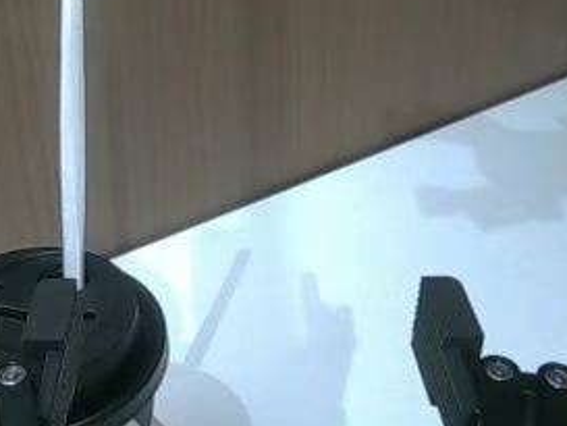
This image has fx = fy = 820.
- What's the distance to the spot at pixel (406, 161) from the camera position (centimeters)? Answer in a sentence.
- The estimated depth of the spot at pixel (406, 161) from the camera is 57.1 cm.
- Which is closer to the camera if you compare the cup and the spot at pixel (316, 169)? Answer in a sentence.
- For the cup versus the spot at pixel (316, 169), closer to the camera is the cup.
- Let me know the depth of the spot at pixel (466, 173). Report lengths in centimeters. Answer in a sentence.
- Relative to the camera, the spot at pixel (466, 173) sits at a depth of 55.8 cm.
